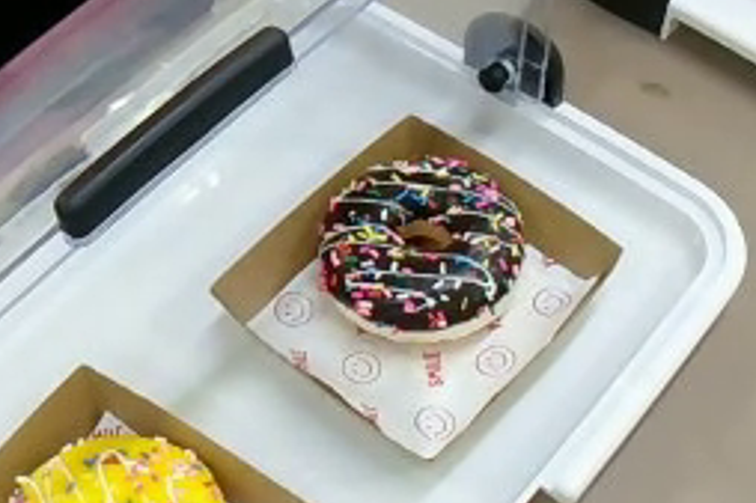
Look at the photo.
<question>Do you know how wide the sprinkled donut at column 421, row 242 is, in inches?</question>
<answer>3.6 inches</answer>
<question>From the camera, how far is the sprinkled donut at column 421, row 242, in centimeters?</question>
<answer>47.3 centimeters</answer>
